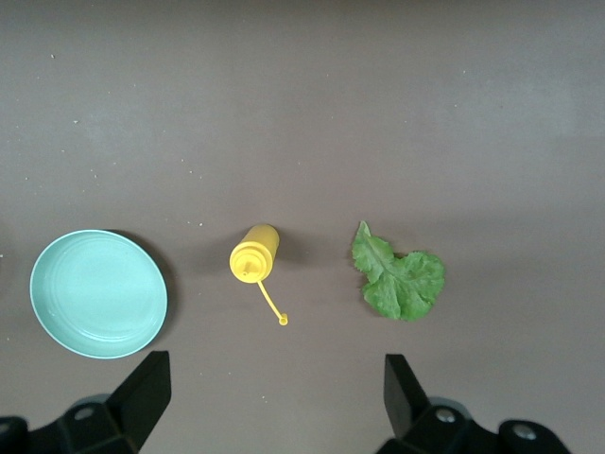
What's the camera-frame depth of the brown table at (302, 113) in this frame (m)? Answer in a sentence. The brown table at (302, 113) has a depth from the camera of 0.509 meters.
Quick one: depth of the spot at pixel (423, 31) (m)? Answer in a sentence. Looking through the camera, the spot at pixel (423, 31) is about 0.491 meters away.
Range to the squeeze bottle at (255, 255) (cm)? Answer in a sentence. In this image, the depth of the squeeze bottle at (255, 255) is roughly 39.5 centimeters.
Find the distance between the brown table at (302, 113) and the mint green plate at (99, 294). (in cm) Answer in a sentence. The straight-line distance between the brown table at (302, 113) and the mint green plate at (99, 294) is 40.5 centimeters.
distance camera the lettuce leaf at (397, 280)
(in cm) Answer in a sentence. In camera coordinates, the lettuce leaf at (397, 280) has a depth of 54.6 centimeters.
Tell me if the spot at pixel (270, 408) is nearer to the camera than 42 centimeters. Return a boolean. false
